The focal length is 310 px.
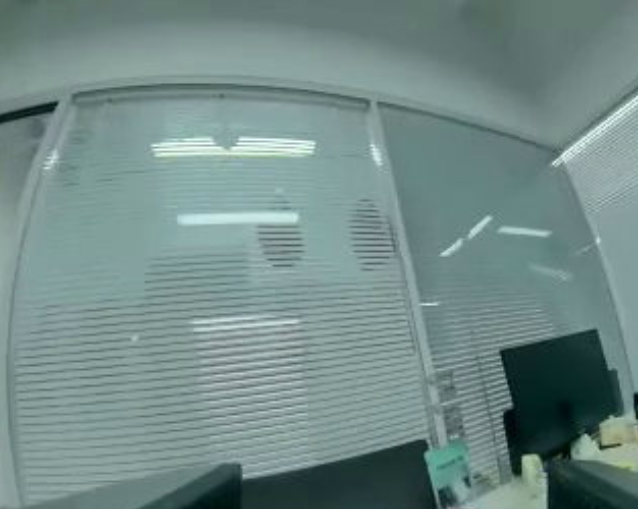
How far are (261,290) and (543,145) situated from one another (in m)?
1.941

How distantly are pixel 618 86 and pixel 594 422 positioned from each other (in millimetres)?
2001

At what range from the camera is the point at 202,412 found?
81.5cm

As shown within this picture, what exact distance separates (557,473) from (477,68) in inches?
99.35

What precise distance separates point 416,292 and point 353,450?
0.581 meters

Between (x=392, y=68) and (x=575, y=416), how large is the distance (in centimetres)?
193.5

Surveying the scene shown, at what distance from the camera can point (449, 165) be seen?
1388 mm

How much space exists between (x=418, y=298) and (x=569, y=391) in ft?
2.253

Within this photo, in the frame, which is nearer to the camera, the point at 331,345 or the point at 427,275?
the point at 331,345

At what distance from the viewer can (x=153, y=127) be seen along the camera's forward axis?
4.048 ft

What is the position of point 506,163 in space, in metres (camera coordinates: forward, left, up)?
(1.504, -0.995, 0.549)

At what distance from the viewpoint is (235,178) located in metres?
1.173

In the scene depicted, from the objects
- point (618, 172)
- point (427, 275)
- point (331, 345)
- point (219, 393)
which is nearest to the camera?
point (219, 393)

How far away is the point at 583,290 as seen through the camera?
123.1 cm

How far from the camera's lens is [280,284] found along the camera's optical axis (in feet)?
3.341

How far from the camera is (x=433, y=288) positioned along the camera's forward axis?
1.079 m

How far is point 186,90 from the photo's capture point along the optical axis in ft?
4.338

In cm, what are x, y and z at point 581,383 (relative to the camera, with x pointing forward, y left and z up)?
(82.0, -98.9, -46.8)

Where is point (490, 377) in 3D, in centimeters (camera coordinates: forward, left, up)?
(94.7, -62.0, -44.6)

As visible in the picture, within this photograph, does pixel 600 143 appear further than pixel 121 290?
Yes

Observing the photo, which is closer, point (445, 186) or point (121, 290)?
point (121, 290)

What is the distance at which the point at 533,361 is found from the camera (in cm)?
83.1

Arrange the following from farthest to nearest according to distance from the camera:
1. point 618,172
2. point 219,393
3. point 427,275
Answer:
point 618,172
point 427,275
point 219,393
